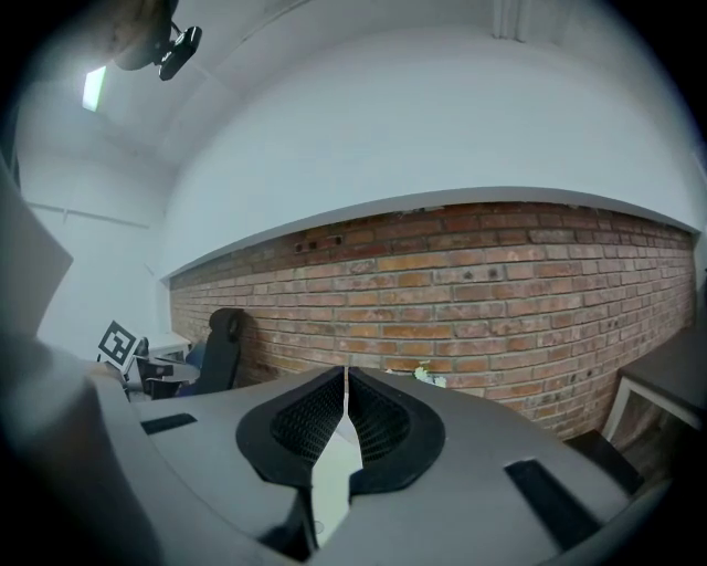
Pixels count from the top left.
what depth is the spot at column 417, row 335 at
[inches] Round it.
21 inches
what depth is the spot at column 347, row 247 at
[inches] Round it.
25 inches
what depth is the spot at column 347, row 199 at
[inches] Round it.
19 inches
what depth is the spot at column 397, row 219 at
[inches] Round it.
22 inches
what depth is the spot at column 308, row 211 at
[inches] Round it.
21 inches
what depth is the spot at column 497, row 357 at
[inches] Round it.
16 inches
